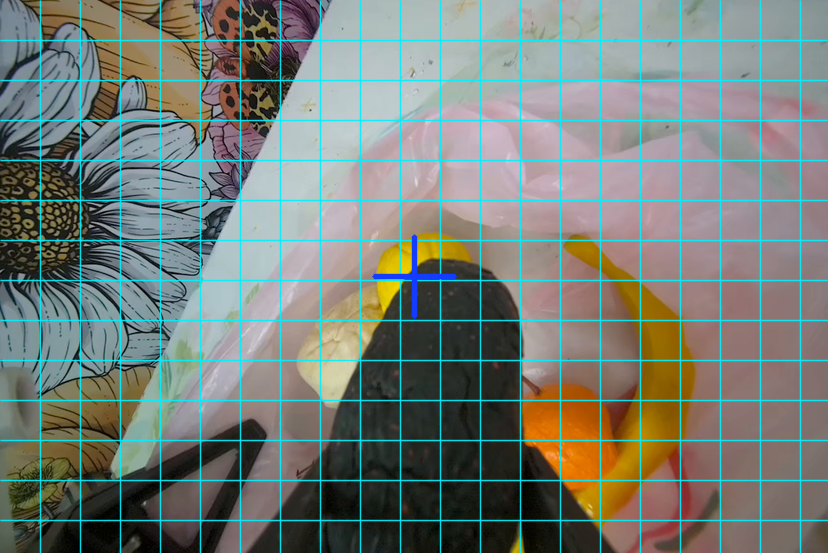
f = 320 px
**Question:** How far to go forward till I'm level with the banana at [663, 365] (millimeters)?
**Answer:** Close to 62 mm.

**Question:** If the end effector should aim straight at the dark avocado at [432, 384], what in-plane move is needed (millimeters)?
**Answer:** 1 mm right and 33 mm up in the gripper's frame.

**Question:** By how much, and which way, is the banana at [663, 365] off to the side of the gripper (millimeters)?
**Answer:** Close to 116 mm right.

